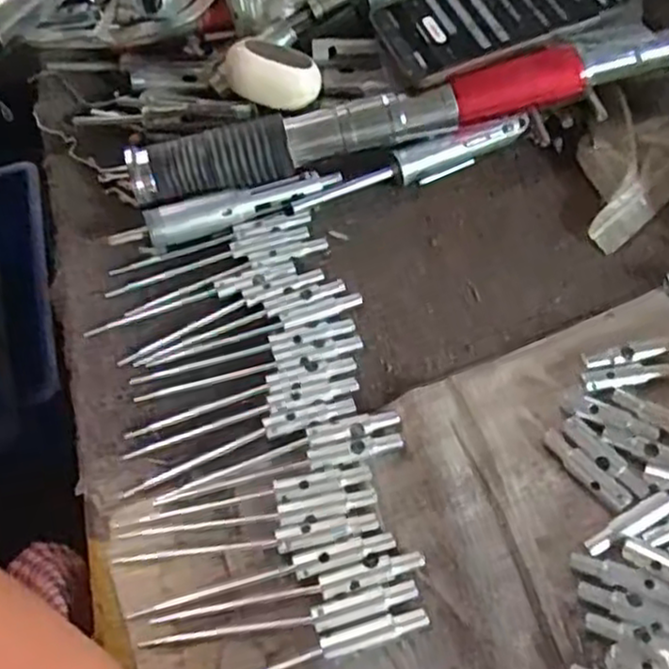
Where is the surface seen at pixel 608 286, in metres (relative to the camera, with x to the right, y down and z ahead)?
(0.166, -0.029, 0.447)

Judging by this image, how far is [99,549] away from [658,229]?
37.5cm

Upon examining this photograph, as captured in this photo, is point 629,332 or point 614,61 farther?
point 614,61

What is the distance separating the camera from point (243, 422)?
0.401 metres

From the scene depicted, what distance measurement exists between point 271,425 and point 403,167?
0.198 m

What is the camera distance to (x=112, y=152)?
491 mm

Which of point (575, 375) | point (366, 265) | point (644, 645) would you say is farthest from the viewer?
point (366, 265)

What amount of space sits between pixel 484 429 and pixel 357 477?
2.96 inches

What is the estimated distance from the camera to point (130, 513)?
0.379 m

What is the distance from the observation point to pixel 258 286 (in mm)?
444

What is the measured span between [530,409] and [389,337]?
8.9 centimetres

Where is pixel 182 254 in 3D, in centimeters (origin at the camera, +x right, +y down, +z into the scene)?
(-9.5, -5.0, 45.7)

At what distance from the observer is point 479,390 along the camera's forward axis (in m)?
0.417

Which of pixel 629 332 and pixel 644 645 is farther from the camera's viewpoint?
pixel 629 332

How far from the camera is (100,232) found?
46.9 cm

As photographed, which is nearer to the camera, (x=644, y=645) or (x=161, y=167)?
(x=644, y=645)

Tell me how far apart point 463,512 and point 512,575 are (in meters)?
0.036

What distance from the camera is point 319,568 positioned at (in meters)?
0.359

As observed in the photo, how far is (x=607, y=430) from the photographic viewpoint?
39.4 centimetres

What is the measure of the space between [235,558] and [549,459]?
0.552 feet

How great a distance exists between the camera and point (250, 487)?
0.381 m

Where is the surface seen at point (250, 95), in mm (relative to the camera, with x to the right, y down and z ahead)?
(-55, -156, 472)

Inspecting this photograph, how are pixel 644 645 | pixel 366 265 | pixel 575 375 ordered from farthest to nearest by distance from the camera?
pixel 366 265 → pixel 575 375 → pixel 644 645
